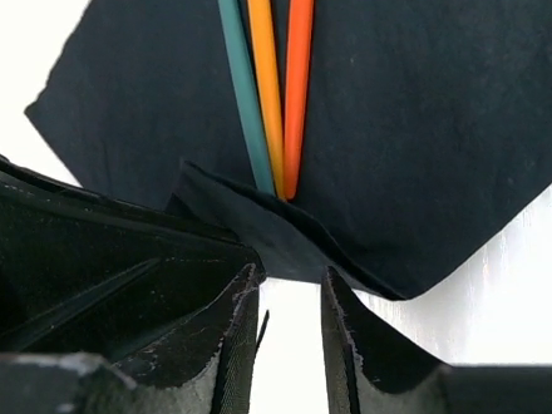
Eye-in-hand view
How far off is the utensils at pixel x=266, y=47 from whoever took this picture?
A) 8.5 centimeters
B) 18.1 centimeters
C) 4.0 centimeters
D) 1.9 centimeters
B
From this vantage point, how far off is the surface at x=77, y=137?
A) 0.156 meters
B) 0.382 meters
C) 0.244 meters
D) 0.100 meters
C
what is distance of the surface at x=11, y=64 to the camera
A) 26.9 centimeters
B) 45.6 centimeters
A
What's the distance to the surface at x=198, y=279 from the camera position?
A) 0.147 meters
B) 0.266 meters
A
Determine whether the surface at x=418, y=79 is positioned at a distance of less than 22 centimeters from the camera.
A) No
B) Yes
B
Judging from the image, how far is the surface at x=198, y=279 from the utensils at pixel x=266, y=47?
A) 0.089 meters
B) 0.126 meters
A
